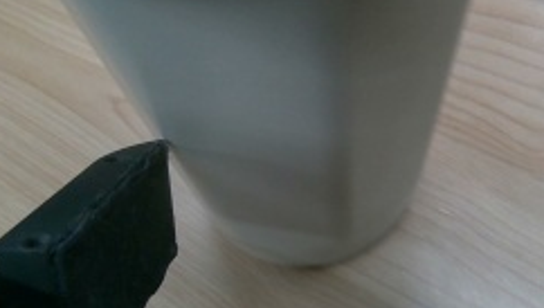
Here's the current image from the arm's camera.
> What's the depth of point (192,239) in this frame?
16.0 centimeters
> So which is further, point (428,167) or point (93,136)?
point (93,136)
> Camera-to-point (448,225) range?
14.7 centimeters
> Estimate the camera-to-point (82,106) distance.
20.2 centimeters
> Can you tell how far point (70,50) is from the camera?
22.2 centimeters
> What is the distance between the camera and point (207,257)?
15.6 centimeters
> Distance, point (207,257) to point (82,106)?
8.7 centimeters
